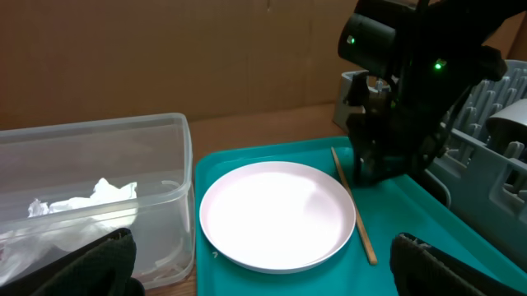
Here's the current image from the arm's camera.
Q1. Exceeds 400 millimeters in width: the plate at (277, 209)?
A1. No.

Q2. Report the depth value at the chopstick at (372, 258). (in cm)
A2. 27.9

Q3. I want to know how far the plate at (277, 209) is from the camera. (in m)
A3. 0.344

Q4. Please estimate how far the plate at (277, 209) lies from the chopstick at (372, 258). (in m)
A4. 0.123

